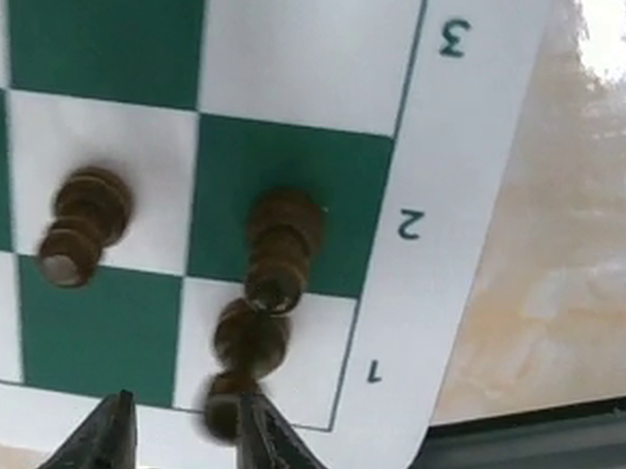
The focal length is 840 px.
Q: Based on this photo, what's the distance between point <395, 95> and point <18, 330>, in centimetres? No need to be exact.
A: 10
Q: Determine whether point <277, 140> or point <558, 373> is closer to the camera.
A: point <277, 140>
Q: Give me the range from the camera to point <18, 330>. Measure in centimetres. No need to be exact.
A: 19
Q: Which one is closer to the lens, point <395, 95> or point <151, 307>, in this image?
A: point <395, 95>
Q: distance from camera to point <537, 288>, in centimetres? No need to be exact.
A: 18
